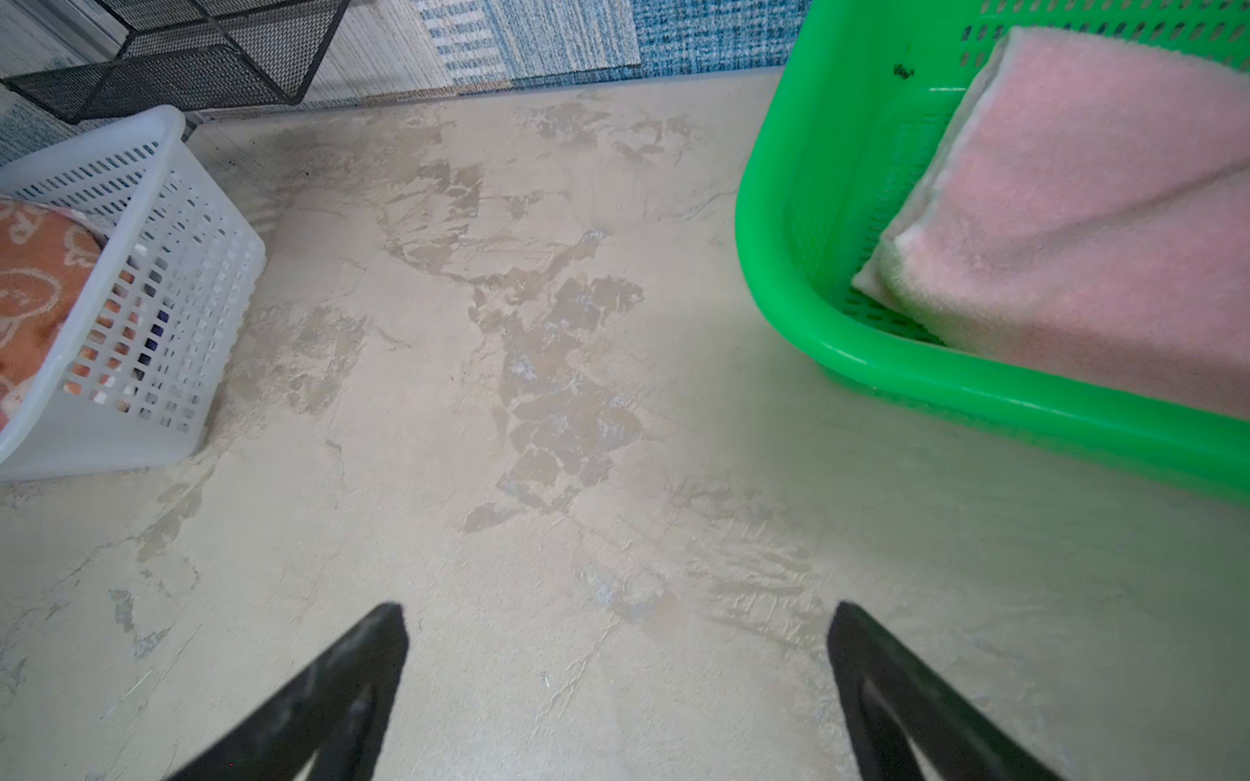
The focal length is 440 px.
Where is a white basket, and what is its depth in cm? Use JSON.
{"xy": [124, 172], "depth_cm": 35.9}
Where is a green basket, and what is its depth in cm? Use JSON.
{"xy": [887, 60], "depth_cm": 25.5}
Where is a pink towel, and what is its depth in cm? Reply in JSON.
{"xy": [1065, 248], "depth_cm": 18.5}
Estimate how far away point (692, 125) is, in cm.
32.4
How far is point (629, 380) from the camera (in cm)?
26.1
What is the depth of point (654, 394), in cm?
25.4
